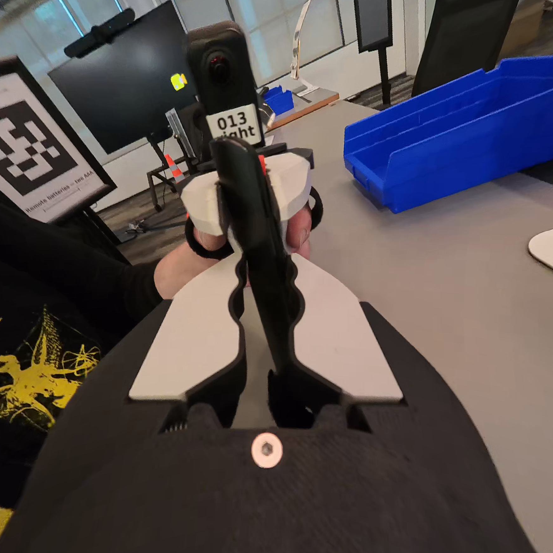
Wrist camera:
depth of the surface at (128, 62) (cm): 282.9
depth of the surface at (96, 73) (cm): 285.5
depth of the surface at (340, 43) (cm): 406.9
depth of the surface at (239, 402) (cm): 26.5
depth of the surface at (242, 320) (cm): 35.1
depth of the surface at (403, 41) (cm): 401.4
